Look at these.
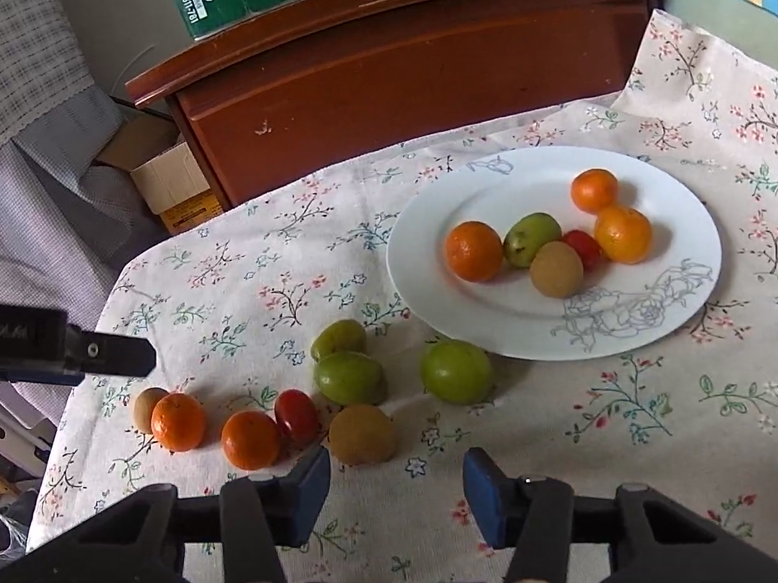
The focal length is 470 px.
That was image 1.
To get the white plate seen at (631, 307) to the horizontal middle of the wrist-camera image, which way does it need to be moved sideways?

left

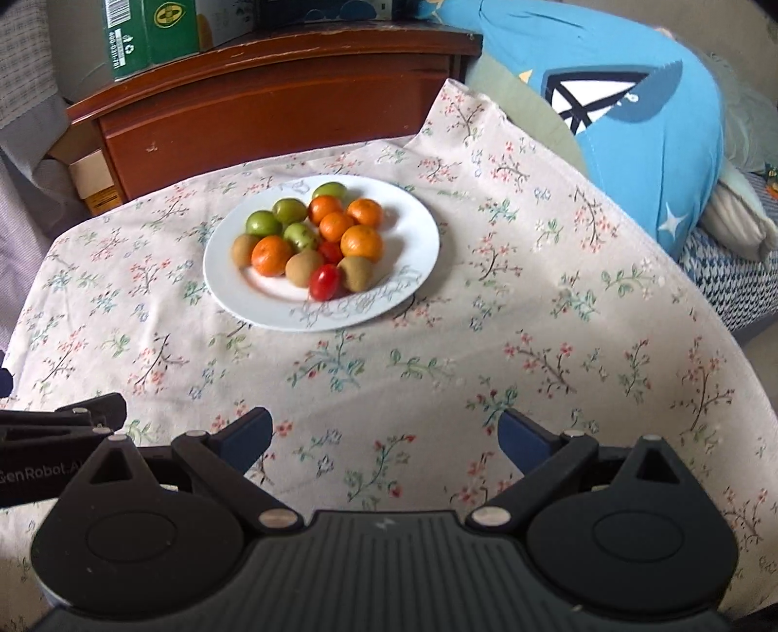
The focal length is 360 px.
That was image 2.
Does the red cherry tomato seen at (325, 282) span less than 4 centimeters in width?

Yes

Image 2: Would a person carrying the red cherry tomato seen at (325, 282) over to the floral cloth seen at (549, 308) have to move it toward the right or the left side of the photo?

right

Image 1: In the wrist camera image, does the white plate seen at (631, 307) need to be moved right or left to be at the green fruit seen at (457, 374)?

left

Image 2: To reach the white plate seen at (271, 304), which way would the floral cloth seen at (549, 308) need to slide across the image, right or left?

left

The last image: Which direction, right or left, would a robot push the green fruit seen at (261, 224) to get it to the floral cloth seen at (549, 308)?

right

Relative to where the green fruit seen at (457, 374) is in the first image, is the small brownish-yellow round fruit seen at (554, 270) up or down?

up

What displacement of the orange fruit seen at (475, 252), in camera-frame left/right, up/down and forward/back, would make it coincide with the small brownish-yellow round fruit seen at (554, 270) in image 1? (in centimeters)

3.8 right, 1.1 down, 1.8 back

